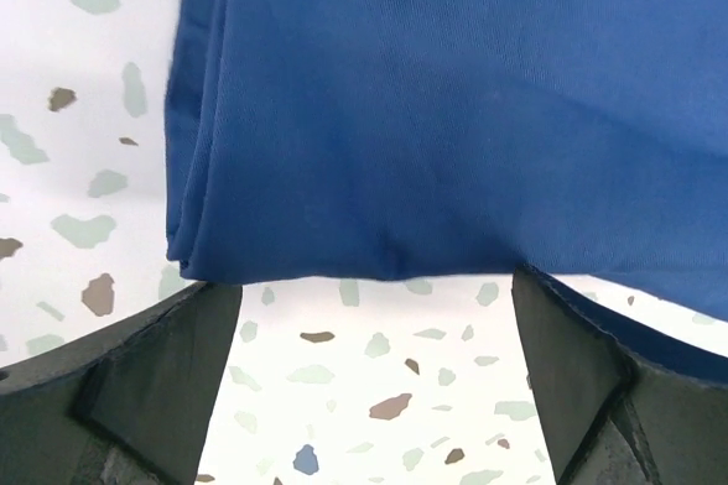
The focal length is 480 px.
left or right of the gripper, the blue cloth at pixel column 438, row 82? Going by the photo, right.
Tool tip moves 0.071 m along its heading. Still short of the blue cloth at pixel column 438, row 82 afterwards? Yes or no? No
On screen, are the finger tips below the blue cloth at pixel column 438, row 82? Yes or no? Yes.
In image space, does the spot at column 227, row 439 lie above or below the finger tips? In the picture, the spot at column 227, row 439 is below the finger tips.
